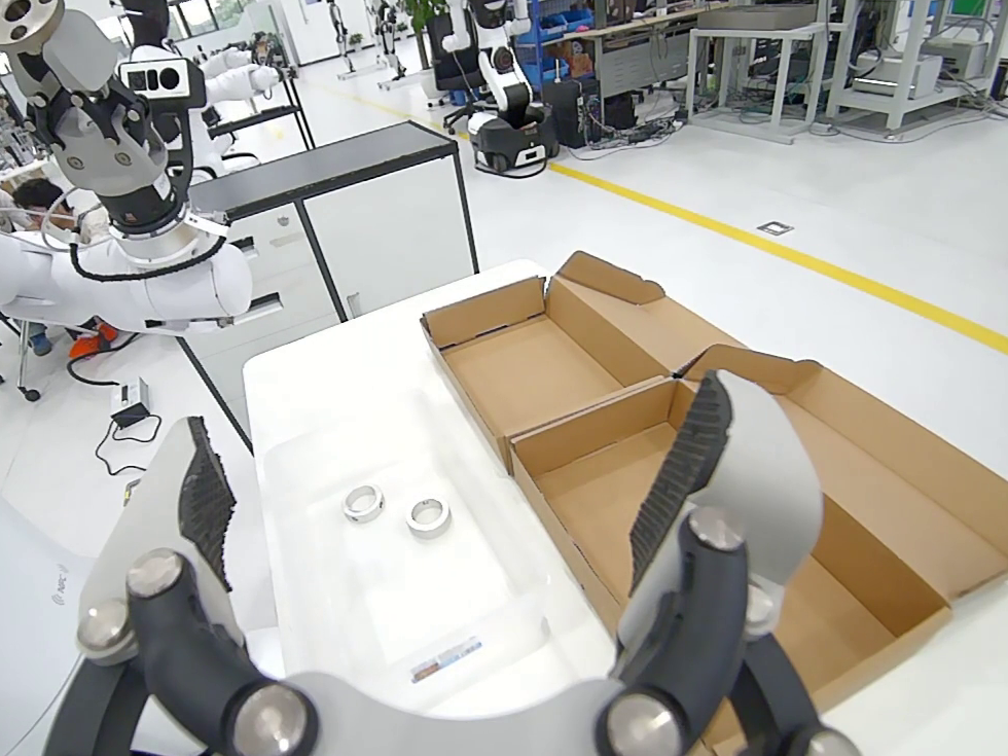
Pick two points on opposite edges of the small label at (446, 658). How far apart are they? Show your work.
Actual span ~ 6.7 cm
Edges: (412, 677), (480, 640)
Span in the image = sqrt((480 - 412)**2 + (677 - 640)**2) = 77 px
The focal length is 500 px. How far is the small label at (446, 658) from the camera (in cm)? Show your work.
Depth = focal length * actual span / span in the image = 500 * 6.7 / 77 = 43.5 cm
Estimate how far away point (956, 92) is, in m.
3.058
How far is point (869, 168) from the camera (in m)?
2.724
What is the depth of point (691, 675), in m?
0.061
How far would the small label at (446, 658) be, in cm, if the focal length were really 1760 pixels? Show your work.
Depth = focal length * actual span / span in the image = 1760 * 6.7 / 77 = 153.1 cm
